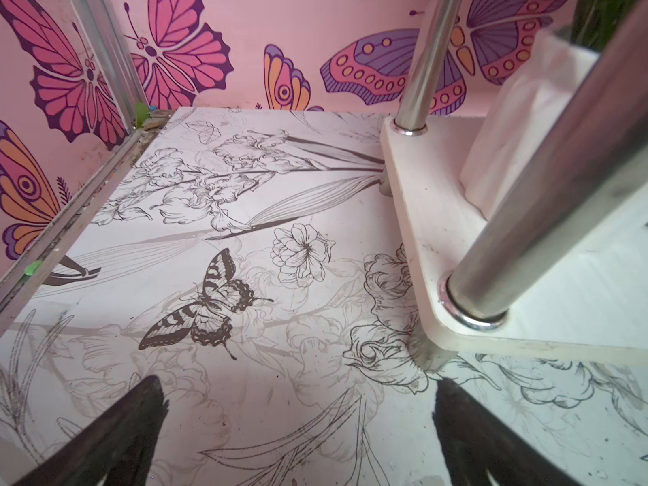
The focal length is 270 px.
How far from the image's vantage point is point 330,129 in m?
0.375

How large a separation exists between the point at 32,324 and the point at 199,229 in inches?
5.22

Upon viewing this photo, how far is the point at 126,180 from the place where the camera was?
28.3cm

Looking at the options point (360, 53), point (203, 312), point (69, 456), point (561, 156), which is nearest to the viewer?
point (69, 456)

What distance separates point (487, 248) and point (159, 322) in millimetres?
202

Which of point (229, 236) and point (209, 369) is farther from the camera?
point (229, 236)

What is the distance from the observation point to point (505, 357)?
191 mm

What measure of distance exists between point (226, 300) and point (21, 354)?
136 millimetres

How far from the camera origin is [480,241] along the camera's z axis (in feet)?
0.380

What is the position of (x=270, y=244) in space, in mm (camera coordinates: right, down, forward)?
(-49, 1, 239)

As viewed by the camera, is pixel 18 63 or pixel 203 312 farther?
pixel 18 63

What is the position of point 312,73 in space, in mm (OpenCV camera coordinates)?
(-19, -239, 404)

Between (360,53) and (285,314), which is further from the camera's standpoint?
(360,53)

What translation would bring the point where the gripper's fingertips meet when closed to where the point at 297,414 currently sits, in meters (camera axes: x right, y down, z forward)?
(-0.007, 0.044, 0.064)

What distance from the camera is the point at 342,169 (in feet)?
1.041

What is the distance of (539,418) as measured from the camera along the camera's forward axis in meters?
0.170

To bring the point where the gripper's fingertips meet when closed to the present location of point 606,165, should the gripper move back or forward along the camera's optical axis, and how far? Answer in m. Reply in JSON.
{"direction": "back", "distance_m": 0.019}

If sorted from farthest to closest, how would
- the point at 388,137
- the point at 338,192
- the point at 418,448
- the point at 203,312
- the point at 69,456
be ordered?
the point at 338,192, the point at 388,137, the point at 203,312, the point at 418,448, the point at 69,456

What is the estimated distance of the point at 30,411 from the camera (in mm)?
147

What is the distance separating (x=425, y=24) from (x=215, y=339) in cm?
25.3

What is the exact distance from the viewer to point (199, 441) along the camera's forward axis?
0.147 m

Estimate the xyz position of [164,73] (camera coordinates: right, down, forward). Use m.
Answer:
(-0.248, -0.245, 0.396)

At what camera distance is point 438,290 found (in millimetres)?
140

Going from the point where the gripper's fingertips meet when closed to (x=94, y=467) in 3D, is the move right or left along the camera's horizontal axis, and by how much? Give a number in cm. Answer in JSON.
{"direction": "left", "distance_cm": 4.3}

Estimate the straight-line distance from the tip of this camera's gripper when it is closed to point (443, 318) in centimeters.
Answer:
7.4

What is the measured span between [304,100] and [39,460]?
45.4cm

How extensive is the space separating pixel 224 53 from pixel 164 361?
396mm
